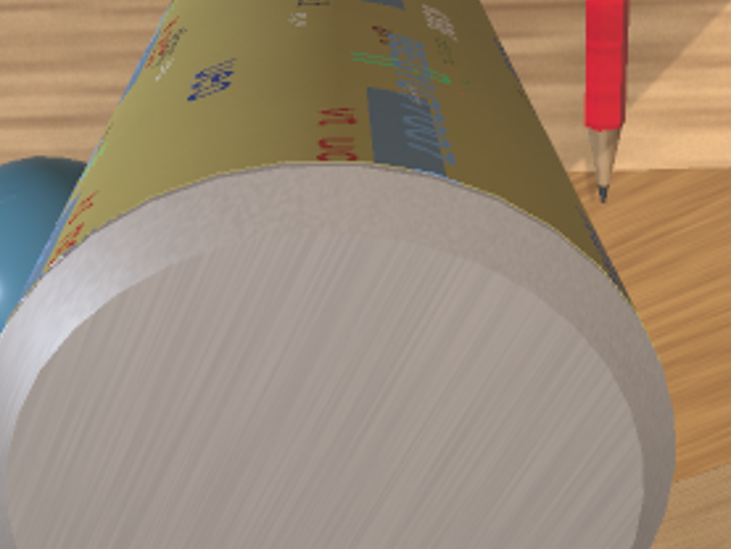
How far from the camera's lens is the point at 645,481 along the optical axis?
0.314ft

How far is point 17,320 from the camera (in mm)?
90

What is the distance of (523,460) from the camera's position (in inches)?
3.70

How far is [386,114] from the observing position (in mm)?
97

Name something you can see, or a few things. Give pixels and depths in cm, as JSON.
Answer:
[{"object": "can", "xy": [323, 357], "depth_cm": 8.8}]

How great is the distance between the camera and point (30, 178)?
0.183 m

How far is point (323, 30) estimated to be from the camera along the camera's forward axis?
0.120 m

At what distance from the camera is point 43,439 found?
9.1cm
